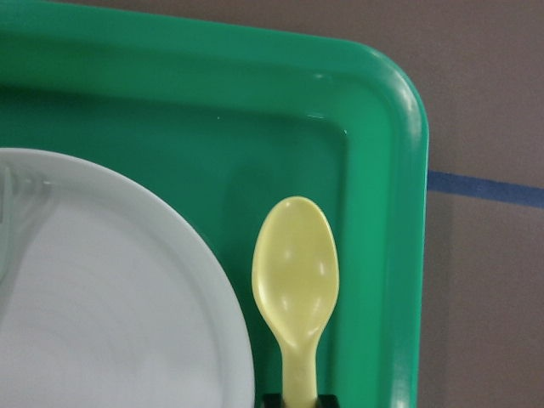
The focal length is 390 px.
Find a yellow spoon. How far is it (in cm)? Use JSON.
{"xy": [295, 263], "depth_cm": 15.4}
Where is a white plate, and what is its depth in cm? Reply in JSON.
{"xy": [121, 314], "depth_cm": 16.3}
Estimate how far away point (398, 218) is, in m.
0.157
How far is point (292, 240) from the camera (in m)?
0.157
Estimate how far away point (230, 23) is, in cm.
19.0
